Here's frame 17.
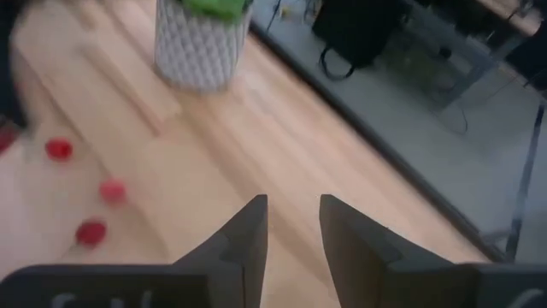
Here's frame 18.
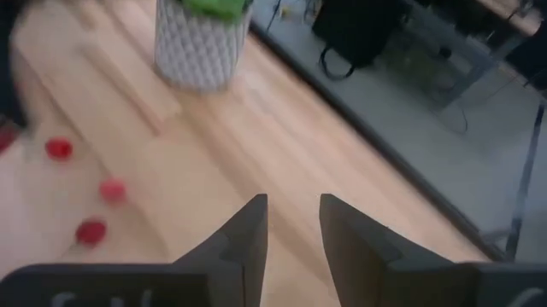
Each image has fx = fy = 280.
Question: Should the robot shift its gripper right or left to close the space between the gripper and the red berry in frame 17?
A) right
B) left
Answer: B)

